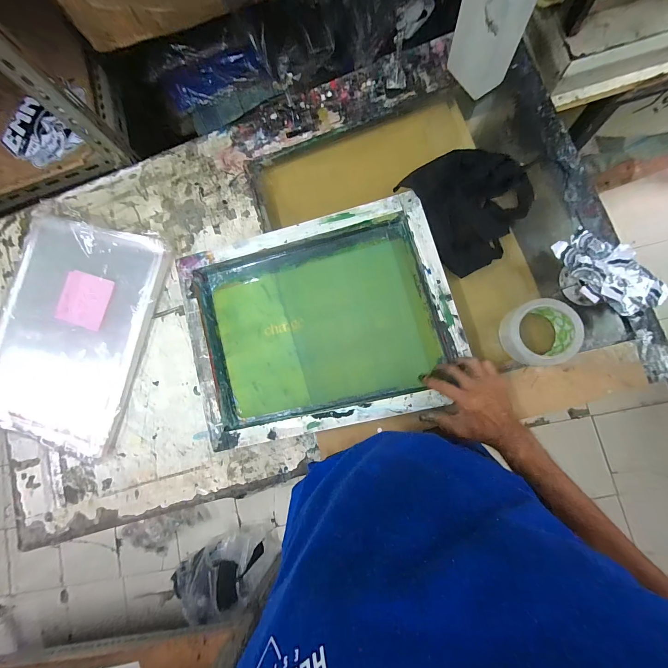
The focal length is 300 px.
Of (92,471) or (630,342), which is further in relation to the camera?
(92,471)

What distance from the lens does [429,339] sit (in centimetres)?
52.8

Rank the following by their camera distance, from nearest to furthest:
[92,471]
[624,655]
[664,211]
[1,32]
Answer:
[624,655], [1,32], [92,471], [664,211]

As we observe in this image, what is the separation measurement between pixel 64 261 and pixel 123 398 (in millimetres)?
309

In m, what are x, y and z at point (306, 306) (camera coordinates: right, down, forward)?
(-0.052, -0.051, 0.568)

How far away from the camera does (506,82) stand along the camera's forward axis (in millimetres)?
540

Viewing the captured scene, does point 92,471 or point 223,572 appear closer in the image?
point 92,471

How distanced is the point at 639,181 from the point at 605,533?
154.3 centimetres

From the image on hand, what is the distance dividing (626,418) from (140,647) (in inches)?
71.80

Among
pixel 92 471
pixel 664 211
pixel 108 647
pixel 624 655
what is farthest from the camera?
pixel 664 211

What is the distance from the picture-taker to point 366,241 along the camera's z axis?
0.565 meters

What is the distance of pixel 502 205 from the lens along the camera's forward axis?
0.522 meters

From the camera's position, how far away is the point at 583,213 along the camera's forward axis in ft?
1.665

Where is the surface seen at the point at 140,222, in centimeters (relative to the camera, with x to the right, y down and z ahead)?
(-40.3, -23.3, 63.1)

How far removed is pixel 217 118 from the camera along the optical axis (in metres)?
0.825

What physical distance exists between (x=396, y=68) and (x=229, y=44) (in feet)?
1.438

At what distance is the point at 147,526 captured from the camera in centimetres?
128.6

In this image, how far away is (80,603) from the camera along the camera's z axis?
129.0 cm

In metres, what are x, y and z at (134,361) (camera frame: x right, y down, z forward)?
(-0.394, 0.054, 0.598)

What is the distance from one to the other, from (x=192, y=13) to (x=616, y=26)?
73.6 centimetres

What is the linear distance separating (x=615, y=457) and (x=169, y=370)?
1537 millimetres

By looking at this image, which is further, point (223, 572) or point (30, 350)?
point (223, 572)

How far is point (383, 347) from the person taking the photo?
1.795 feet
